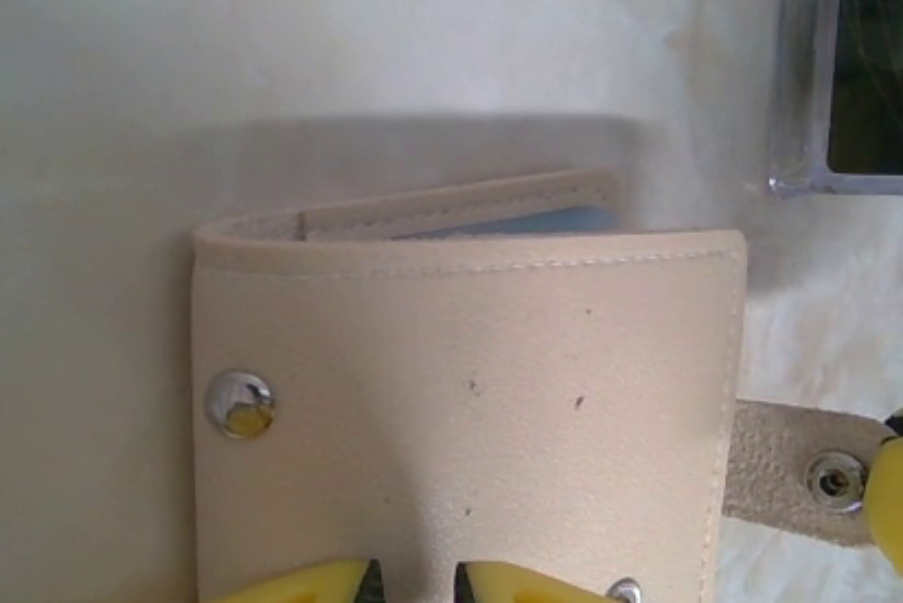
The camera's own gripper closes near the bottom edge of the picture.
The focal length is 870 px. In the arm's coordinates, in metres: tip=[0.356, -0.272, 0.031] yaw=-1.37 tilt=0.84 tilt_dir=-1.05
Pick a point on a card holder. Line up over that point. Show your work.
Card holder: at (463, 387)
Going straight down, the gripper lands at: (411, 599)
Error right in the picture ≈ 0.007 m
Error up in the picture ≈ 0.023 m
Picture right, in the arm's axes = (cos(yaw), sin(yaw)) = (cos(-1.37), sin(-1.37)) = (0.199, -0.980)
Picture up, in the arm's axes = (-sin(yaw), cos(yaw)) = (0.980, 0.199)
Move = error right · picture right + error up · picture up = 0.007 · (0.199, -0.980) + 0.023 · (0.980, 0.199) = (0.024, -0.002) m
Target = tip + move = (0.356, -0.272) + (0.024, -0.002) = (0.380, -0.274) m
Distance to move = √(0.024² + (-0.002)²) = 0.024 m
Already lined up (within 0.02 m)? 0.024 ≥ 0.02, so no
